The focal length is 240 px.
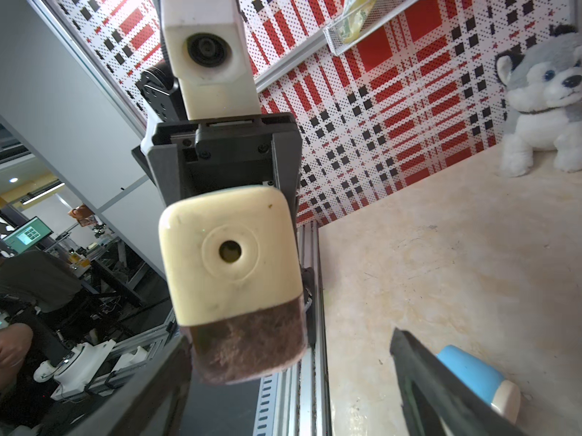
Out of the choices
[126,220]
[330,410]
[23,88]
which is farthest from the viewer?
[126,220]

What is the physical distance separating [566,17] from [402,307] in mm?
694

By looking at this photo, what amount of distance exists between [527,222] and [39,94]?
1.205 metres

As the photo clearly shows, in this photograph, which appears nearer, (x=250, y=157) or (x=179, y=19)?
(x=179, y=19)

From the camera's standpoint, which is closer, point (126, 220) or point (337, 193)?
point (337, 193)

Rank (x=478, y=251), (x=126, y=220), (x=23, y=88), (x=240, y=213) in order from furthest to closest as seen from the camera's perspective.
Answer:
(x=126, y=220), (x=23, y=88), (x=478, y=251), (x=240, y=213)

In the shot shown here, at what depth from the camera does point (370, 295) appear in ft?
1.621

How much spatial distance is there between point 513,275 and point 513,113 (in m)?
0.316

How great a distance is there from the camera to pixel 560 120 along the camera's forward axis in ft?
1.428

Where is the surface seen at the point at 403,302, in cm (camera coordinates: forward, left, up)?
(44.6, -20.4, -14.2)

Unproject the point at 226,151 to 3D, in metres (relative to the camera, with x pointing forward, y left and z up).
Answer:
(0.168, 0.044, 0.043)

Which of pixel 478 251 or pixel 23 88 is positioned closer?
pixel 478 251

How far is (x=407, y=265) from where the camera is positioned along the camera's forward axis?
1.637 feet

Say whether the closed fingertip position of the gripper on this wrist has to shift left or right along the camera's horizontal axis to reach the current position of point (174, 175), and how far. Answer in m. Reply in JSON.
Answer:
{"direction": "left", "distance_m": 0.072}

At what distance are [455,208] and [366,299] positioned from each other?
27.6cm

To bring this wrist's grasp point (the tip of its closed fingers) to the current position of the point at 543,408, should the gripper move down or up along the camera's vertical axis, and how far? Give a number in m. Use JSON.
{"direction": "down", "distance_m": 0.144}

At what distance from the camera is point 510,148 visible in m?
0.511

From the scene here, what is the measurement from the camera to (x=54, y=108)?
0.701 metres

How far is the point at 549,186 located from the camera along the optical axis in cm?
45.7

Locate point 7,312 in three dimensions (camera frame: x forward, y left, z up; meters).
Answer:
(0.683, 0.797, -0.247)

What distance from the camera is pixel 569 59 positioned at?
390 mm

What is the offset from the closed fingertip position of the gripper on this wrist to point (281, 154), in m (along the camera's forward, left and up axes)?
(0.065, 0.006, 0.089)

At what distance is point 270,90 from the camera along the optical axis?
2.085ft

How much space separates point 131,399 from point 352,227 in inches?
26.03

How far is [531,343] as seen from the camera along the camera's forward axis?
1.021 feet

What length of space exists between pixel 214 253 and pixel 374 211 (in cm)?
65.2

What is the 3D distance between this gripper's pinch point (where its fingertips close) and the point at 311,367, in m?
0.408
